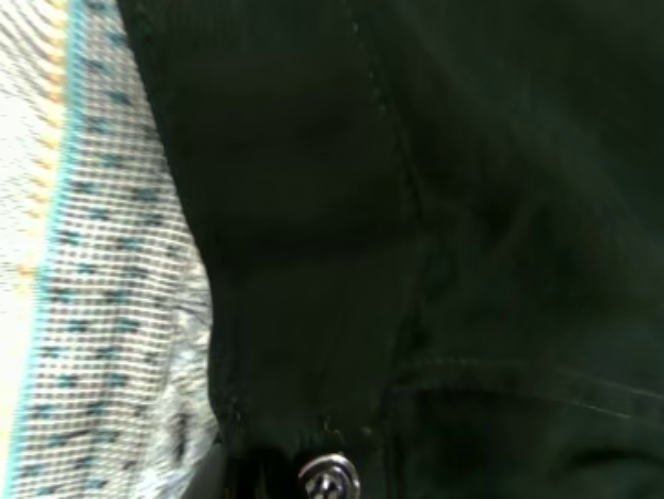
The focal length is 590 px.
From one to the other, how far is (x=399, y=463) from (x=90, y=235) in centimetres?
7.9

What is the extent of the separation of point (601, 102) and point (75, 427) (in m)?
0.128

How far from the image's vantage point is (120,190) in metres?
0.094

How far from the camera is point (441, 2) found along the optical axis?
0.382 feet

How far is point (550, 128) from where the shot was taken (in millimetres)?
135

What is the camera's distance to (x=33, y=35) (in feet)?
0.275

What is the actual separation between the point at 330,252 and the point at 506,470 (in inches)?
2.81

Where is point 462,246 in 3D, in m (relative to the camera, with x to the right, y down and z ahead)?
(0.027, -0.001, 0.130)

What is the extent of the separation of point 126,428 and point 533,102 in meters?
0.105

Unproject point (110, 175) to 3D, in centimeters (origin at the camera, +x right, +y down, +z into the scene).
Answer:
(-3.6, -1.2, 9.3)

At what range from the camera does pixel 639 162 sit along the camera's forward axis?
0.148m

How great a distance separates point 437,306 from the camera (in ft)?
0.424

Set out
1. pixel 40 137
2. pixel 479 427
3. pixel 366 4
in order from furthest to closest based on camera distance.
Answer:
pixel 479 427 > pixel 366 4 > pixel 40 137

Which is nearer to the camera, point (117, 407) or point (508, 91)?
point (117, 407)

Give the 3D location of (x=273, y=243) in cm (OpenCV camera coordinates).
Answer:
(-1.1, -0.1, 11.0)

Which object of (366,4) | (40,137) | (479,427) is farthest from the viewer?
(479,427)

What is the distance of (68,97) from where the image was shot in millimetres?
87

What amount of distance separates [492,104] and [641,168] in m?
0.047

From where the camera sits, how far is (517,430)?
0.144 m

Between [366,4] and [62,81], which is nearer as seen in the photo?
[62,81]

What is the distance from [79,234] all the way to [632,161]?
4.90 inches

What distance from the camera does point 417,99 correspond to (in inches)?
4.64

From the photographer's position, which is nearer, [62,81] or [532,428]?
[62,81]
